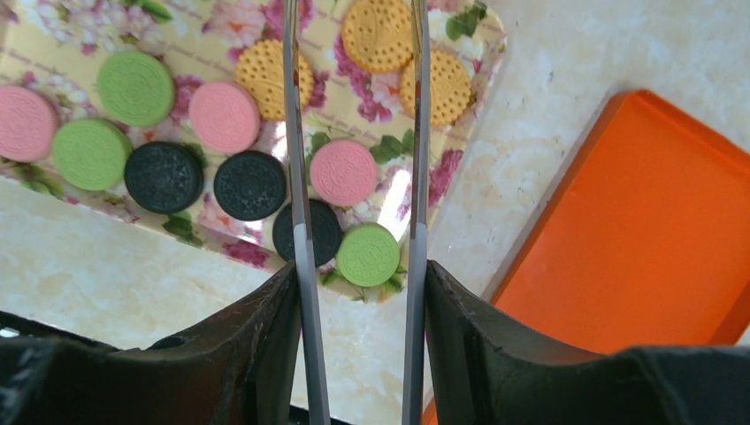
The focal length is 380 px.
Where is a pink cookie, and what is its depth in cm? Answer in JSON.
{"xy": [343, 173], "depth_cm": 25.6}
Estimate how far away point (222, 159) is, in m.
0.250
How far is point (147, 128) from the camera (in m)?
0.242
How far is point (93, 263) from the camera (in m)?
0.258
